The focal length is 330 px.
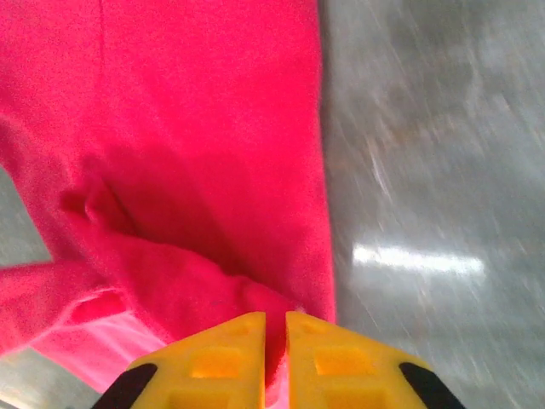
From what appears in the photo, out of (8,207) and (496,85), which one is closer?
(496,85)

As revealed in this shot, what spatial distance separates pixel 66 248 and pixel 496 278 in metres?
0.223

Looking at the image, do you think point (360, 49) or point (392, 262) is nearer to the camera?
point (360, 49)

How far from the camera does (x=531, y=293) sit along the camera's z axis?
118 mm

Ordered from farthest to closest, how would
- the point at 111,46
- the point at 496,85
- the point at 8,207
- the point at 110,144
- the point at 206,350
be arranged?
1. the point at 8,207
2. the point at 110,144
3. the point at 111,46
4. the point at 496,85
5. the point at 206,350

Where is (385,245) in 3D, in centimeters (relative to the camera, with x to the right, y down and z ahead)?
(4.3, 1.7, 13.2)

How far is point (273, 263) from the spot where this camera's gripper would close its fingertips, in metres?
0.053

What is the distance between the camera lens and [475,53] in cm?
9.3

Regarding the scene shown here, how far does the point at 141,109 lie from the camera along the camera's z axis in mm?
138

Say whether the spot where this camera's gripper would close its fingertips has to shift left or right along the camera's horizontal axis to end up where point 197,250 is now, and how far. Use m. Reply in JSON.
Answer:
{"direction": "left", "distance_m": 0.038}

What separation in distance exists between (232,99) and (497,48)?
0.272 ft

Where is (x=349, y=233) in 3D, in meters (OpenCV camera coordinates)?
(0.030, 0.013, 0.136)

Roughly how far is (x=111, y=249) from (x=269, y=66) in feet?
0.370

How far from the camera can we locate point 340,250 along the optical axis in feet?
0.462

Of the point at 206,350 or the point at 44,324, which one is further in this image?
the point at 44,324

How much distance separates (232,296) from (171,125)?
0.075 m

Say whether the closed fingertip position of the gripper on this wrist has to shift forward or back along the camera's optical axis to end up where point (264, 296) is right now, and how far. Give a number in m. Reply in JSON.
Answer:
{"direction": "forward", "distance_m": 0.042}

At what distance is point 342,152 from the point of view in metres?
0.121

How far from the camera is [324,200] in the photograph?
0.130 metres

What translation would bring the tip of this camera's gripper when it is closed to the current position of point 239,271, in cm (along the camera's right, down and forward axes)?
(-1.7, -0.3, 6.0)

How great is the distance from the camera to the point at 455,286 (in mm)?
129

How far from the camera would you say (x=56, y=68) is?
14.6 cm

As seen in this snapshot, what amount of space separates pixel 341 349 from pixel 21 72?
0.595 ft

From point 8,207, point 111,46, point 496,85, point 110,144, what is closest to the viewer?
point 496,85

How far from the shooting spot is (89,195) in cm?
16.9

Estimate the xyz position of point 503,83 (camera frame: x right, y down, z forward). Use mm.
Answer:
(65, -34, 94)

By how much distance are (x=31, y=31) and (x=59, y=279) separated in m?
0.117
